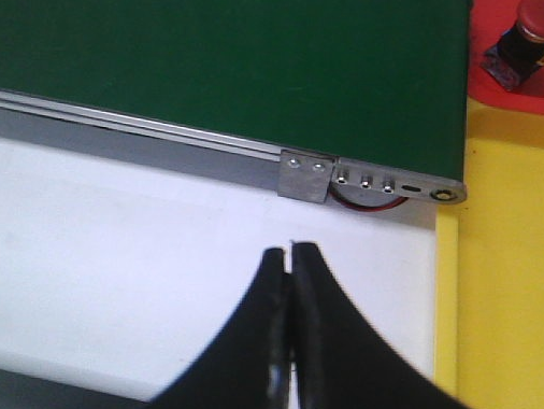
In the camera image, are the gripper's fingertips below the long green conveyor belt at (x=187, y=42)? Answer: yes
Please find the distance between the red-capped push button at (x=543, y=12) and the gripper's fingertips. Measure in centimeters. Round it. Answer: about 32 centimeters
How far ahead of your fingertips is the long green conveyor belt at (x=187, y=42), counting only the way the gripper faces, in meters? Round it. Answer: about 0.25 meters
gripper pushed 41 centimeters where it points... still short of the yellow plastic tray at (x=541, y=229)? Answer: no
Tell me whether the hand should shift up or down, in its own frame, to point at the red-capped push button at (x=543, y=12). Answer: up
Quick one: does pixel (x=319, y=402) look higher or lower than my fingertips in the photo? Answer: lower
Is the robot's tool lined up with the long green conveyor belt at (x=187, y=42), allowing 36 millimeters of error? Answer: no
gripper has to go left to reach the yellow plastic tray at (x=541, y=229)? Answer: no
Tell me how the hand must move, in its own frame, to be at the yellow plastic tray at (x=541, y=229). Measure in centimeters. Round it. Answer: 17 centimeters right, 12 centimeters down and 23 centimeters forward
